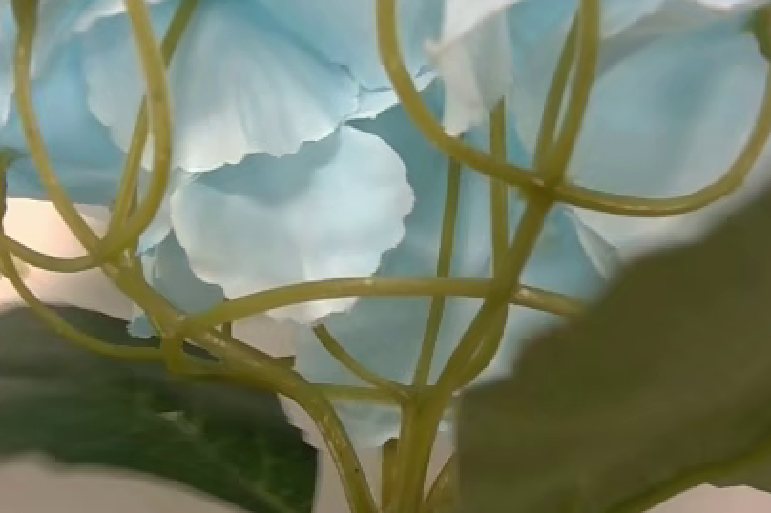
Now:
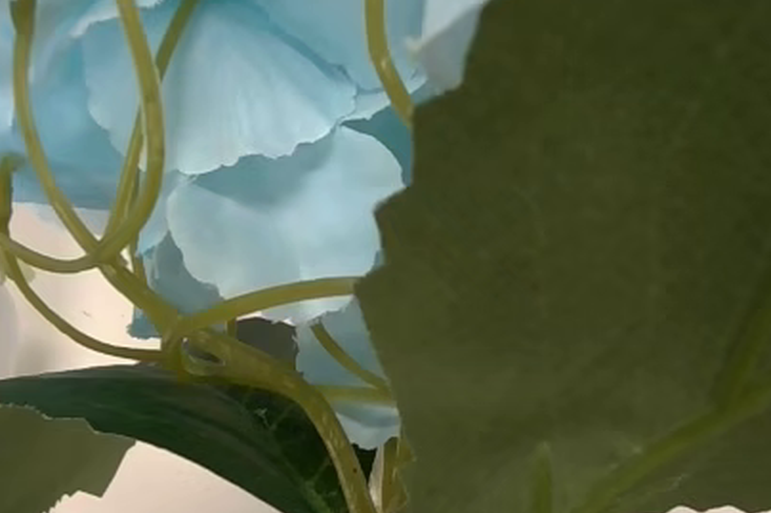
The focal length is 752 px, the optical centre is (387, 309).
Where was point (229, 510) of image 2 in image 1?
out of view
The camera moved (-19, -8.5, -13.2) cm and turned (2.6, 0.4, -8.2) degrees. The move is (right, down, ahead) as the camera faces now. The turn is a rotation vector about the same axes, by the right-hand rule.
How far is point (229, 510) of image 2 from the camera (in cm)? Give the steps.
Match in image 1: out of view, so can't triangulate
Depth: about 27.2 cm
